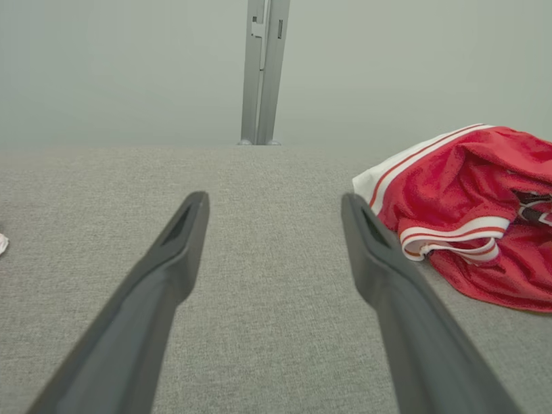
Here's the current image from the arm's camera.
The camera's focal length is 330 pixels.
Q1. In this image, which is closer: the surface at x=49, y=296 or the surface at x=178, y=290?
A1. surface at x=178, y=290

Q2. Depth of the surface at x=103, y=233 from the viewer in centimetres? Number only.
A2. 27.0

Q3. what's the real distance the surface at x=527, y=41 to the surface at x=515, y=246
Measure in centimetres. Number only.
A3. 81.8

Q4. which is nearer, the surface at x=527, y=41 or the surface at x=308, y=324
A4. surface at x=308, y=324

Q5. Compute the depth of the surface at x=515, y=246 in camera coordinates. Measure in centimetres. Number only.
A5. 26.2

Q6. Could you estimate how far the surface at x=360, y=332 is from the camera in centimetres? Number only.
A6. 22.7

